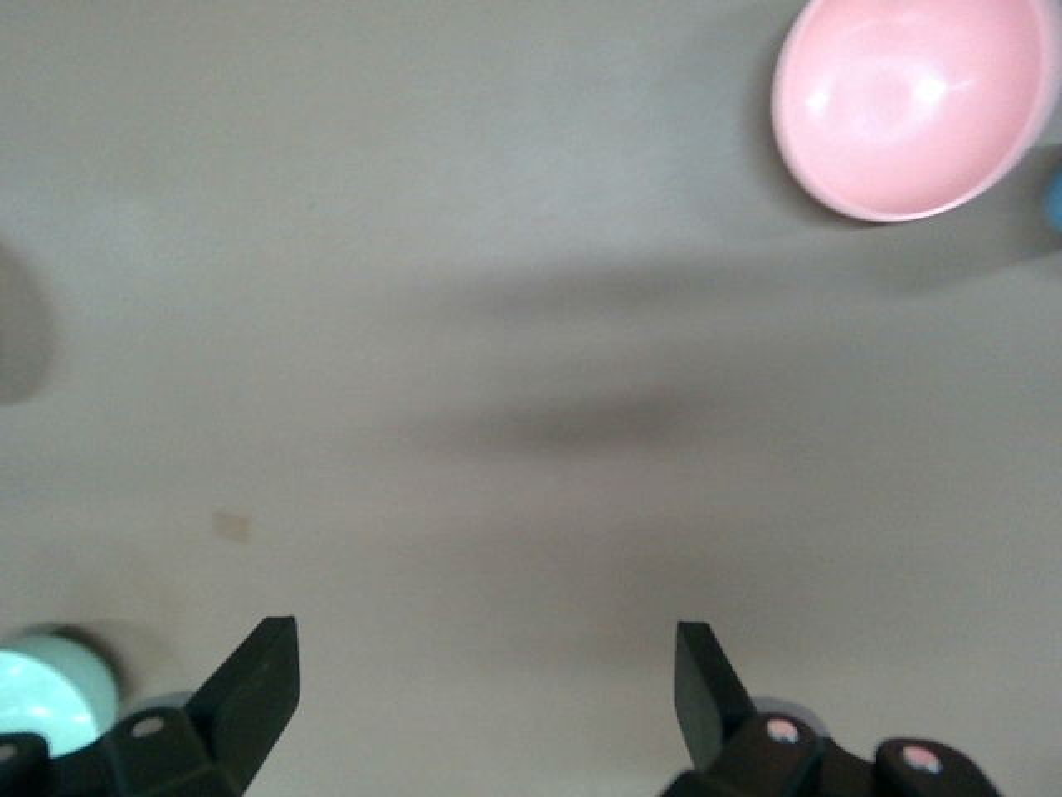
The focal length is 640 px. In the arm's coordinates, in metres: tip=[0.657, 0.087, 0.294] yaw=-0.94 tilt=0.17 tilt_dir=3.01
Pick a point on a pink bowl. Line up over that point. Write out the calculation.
Pink bowl: at (908, 103)
Where the gripper would land: (566, 385)
Gap right in the image ~ 0.202 m
Gap up in the image ~ 0.177 m
Image right, in the arm's axes = (cos(yaw), sin(yaw)) = (cos(-0.94), sin(-0.94)) = (0.590, -0.808)
Image up, in the arm's axes = (-sin(yaw), cos(yaw)) = (0.808, 0.590)
Move = gap right * image right + gap up * image up = 0.202 * (0.590, -0.808) + 0.177 * (0.808, 0.590) = (0.262, -0.059) m
New position = tip + move = (0.657, 0.087) + (0.262, -0.059) = (0.919, 0.028) m
Distance to move = sqrt(0.262**2 + (-0.059)**2) = 0.269 m
Lined up already (within 0.02 m)? 0.269 >= 0.02, so no
